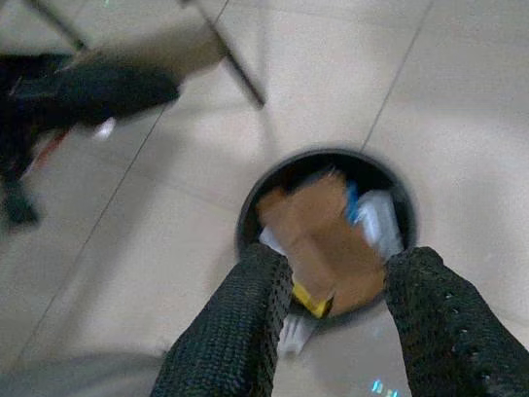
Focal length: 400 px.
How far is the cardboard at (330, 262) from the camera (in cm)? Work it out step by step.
Actual size ≈ 18.6 cm
Endpoints: (297, 189), (352, 308)
Apparent size = √((352 - 297)² + (308 - 189)²) = 131 px
Depth = focal length × actual size / apparent size = 400 × 18.6 / 131 = 56.8 cm
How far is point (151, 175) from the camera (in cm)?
92.7
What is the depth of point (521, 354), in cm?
6.1
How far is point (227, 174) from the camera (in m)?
0.870
